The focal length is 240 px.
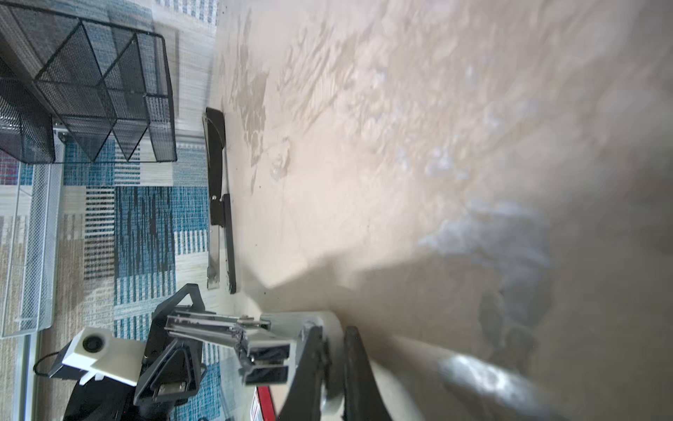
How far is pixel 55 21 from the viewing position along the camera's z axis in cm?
40.0

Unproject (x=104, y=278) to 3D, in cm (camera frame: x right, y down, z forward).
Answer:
(-62.7, 18.1, 64.9)

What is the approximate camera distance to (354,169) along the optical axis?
0.343 feet

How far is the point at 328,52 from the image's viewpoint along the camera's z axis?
0.386ft

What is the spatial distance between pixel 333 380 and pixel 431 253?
0.179 ft

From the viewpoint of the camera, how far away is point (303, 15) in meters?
0.139

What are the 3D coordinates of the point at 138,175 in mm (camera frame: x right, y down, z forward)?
(-605, -92, 736)

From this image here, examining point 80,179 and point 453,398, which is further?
point 80,179

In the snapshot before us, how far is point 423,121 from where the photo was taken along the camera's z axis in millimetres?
74

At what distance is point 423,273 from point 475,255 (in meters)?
0.018

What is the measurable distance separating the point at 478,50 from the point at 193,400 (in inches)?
37.62

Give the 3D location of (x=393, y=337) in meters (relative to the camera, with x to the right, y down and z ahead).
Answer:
(0.023, 0.046, 0.089)

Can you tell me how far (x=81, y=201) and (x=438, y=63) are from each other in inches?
37.05

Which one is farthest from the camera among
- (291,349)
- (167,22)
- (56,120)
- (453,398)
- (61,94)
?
(56,120)

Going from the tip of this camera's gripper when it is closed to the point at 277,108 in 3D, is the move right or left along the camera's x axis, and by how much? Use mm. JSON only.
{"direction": "left", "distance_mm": 41}

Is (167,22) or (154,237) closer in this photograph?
(167,22)

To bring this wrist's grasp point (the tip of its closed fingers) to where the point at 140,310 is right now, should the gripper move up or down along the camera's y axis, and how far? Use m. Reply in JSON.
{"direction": "down", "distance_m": 0.224}

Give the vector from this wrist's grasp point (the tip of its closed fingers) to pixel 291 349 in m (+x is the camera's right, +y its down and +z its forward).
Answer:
(-0.019, 0.015, 0.022)

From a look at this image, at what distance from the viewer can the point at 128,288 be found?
0.670m

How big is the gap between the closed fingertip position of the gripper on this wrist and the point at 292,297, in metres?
0.085

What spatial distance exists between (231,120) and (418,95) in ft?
1.121

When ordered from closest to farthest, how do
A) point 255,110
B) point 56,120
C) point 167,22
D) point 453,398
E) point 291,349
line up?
point 453,398 < point 291,349 < point 255,110 < point 167,22 < point 56,120

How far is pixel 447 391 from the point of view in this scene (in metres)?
0.071

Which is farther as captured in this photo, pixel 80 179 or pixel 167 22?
pixel 80 179

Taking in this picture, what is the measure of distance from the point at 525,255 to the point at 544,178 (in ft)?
0.054

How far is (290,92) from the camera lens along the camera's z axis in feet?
0.527

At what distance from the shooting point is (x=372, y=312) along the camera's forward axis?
3.91 inches
